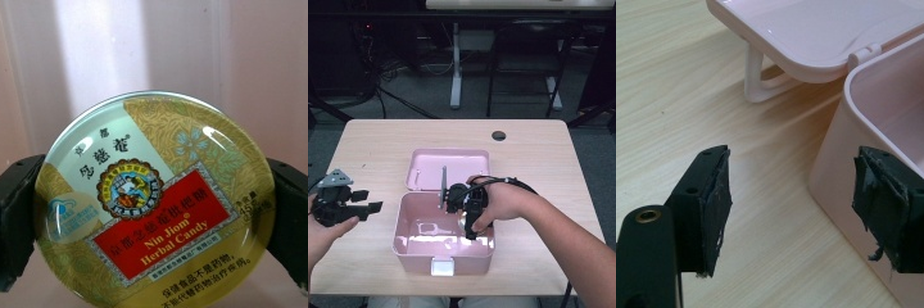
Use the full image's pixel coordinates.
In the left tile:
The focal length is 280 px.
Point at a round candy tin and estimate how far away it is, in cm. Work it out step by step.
Pixel: (156, 198)
Edge pixels: (35, 200), (274, 200)
Span in the image = 274 - 35 = 239 px
Real span ≈ 6.5 cm
Depth = focal length * real span / span in the image = 280 * 6.5 / 239 = 7.6 cm
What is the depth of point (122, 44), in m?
0.188
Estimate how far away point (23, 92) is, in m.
0.196
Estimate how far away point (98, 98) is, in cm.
19.7
